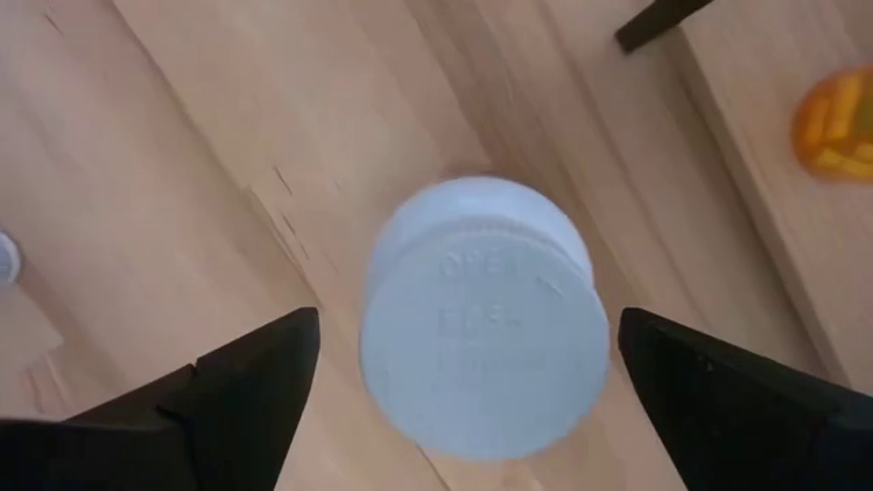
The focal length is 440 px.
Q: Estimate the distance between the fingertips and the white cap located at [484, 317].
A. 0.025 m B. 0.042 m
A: A
